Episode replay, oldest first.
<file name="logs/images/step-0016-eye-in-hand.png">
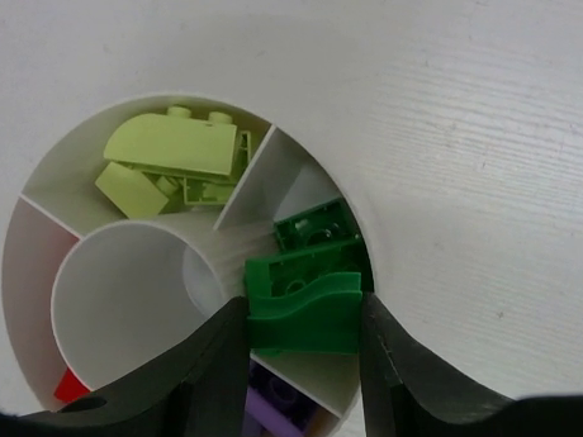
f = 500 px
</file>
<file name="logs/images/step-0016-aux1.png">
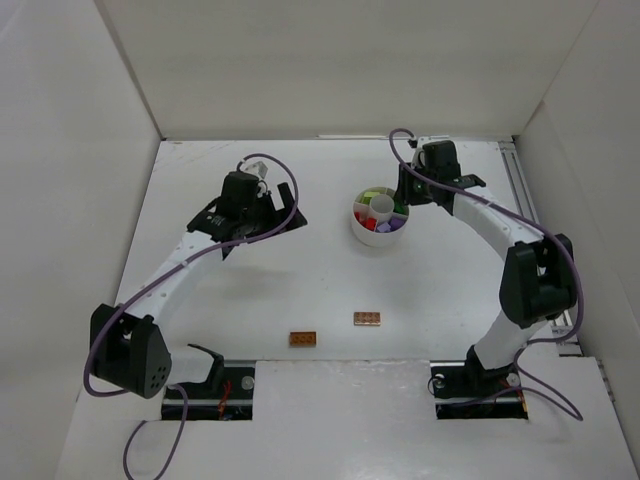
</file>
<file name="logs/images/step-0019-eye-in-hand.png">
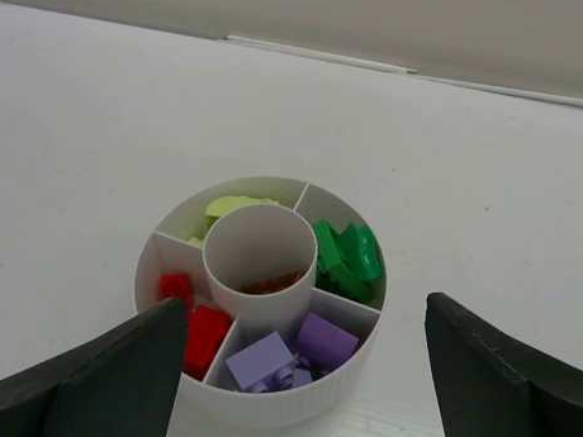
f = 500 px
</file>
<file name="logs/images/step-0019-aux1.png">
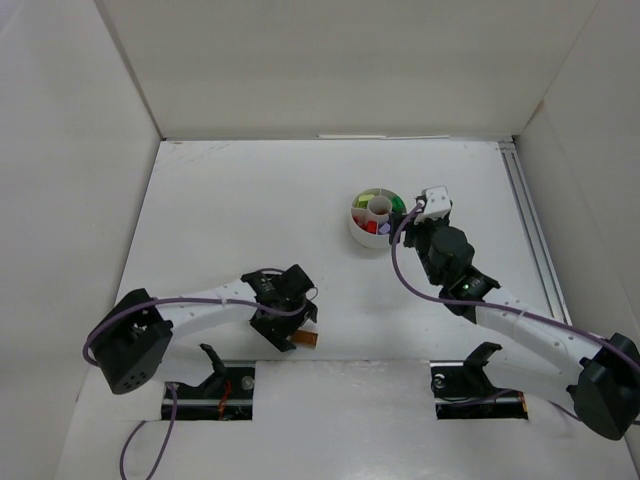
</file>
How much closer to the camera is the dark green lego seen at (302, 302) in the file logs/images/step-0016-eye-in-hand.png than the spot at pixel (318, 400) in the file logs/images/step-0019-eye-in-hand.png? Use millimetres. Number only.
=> 137
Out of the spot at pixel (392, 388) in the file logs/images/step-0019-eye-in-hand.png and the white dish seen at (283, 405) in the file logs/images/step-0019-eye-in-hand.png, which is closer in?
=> white dish seen at (283, 405) in the file logs/images/step-0019-eye-in-hand.png
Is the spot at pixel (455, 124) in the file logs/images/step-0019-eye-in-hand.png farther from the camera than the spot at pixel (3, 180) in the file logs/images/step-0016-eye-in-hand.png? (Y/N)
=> Y
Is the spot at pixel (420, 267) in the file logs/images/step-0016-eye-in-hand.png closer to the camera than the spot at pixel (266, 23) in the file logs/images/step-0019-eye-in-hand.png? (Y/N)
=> Y
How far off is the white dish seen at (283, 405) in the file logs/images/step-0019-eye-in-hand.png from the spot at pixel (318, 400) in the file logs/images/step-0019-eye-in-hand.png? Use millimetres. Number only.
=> 26
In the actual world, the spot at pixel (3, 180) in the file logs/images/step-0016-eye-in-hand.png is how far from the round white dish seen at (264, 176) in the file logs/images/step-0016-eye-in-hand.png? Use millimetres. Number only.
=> 203
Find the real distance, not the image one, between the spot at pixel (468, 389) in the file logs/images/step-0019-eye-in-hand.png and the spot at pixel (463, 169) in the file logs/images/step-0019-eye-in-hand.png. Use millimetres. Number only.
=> 400
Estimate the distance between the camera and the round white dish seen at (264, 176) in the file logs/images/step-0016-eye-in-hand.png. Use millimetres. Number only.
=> 188
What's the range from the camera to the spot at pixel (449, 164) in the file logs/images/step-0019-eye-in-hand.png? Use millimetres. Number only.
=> 476
